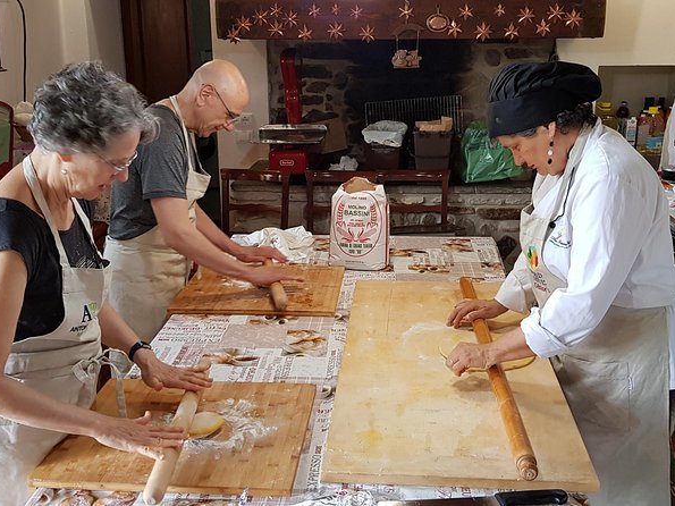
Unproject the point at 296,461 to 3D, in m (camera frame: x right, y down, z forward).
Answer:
(-0.07, 0.34, 1.29)

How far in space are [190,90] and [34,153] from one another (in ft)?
3.22

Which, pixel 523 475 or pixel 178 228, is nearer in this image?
pixel 523 475

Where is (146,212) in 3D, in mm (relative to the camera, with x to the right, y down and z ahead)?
(-541, -114, 2219)

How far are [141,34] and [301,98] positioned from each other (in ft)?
3.68

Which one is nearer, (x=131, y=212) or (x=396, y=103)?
(x=131, y=212)

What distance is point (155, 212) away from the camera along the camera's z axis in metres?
2.10

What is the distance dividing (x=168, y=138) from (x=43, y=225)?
2.78ft

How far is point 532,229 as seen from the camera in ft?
5.68

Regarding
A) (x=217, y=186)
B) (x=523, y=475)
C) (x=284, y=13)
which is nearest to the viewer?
(x=523, y=475)

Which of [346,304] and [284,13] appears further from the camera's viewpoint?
[284,13]

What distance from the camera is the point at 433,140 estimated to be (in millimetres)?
3937

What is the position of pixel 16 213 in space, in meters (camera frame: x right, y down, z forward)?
(-0.51, -0.06, 1.25)

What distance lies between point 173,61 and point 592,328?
4028 millimetres

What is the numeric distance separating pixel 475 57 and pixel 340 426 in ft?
10.8

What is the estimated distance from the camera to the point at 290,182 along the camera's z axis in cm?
406

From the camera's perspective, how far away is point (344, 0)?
12.3 ft

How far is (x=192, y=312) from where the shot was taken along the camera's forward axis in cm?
202

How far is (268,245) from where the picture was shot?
8.39 ft

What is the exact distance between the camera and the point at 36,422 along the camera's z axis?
1213mm

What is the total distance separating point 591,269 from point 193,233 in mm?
1088

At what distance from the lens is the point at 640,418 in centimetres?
166

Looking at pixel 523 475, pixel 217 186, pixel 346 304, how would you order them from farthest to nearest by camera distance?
pixel 217 186
pixel 346 304
pixel 523 475
